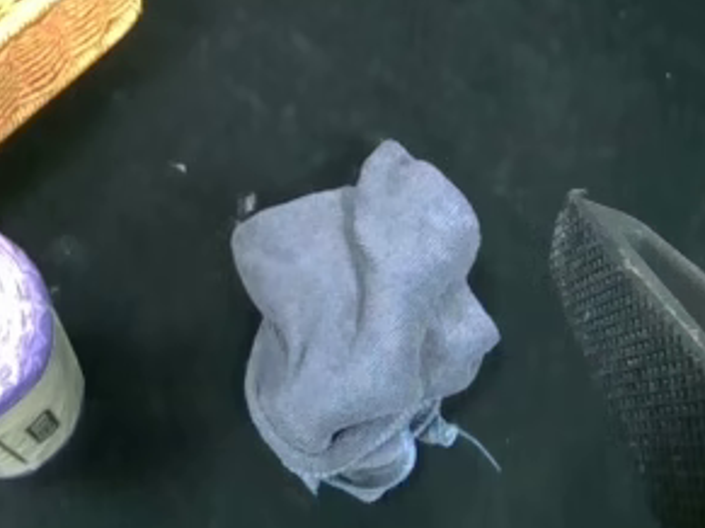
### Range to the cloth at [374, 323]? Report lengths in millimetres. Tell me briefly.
Maybe 280 millimetres.

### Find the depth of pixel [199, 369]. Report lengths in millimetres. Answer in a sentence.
I'd estimate 315 millimetres.

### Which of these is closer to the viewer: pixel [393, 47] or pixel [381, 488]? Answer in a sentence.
Pixel [381, 488] is closer to the camera.

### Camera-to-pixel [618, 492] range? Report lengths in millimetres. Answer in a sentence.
I'd estimate 343 millimetres.

